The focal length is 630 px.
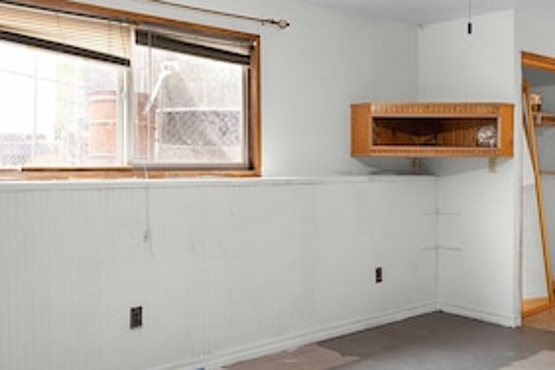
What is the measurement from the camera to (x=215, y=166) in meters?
3.97

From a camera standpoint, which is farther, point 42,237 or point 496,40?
point 496,40

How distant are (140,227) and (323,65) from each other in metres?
1.90

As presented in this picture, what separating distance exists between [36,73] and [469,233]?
3372 millimetres

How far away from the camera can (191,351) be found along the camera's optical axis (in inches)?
144

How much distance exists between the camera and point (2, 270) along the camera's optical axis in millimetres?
2908

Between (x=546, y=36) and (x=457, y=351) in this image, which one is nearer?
(x=457, y=351)

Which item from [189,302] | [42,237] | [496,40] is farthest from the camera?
[496,40]

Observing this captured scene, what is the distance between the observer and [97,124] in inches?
135

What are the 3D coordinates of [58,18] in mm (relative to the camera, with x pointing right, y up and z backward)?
(-1132, 859, -3238)

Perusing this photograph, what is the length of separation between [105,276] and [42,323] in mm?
379

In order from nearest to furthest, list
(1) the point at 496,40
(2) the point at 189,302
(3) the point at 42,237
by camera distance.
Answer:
(3) the point at 42,237, (2) the point at 189,302, (1) the point at 496,40

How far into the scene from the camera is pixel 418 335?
14.6 feet

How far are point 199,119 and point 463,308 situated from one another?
2.63 metres

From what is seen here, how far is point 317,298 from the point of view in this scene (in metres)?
4.33

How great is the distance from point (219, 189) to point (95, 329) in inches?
41.1

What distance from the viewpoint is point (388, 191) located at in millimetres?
4770

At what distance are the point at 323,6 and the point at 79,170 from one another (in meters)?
2.17

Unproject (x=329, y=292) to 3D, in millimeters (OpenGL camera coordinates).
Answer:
(359, -739, -4412)

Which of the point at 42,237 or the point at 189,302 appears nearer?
the point at 42,237

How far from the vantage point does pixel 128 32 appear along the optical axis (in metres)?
3.51

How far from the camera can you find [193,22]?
3.75 metres

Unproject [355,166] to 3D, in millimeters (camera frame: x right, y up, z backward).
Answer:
(583, 145, -4771)
